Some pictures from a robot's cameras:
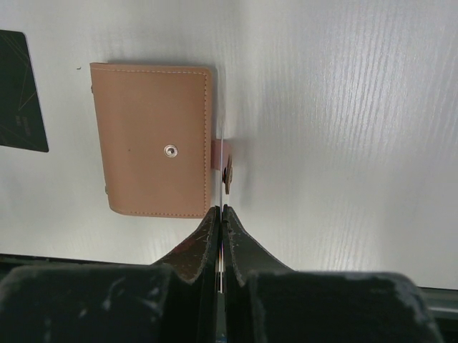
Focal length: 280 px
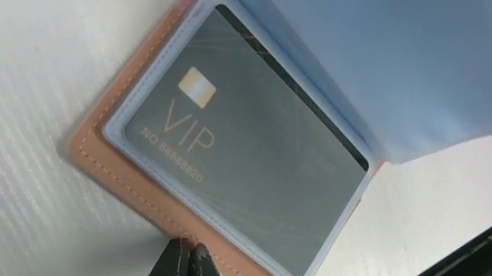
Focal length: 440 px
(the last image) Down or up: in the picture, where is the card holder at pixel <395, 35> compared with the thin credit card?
Up
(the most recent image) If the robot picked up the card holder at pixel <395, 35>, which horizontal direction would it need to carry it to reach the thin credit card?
Left
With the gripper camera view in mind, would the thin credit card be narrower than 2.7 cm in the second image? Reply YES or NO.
NO
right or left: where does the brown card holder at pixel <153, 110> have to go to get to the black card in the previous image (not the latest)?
Left
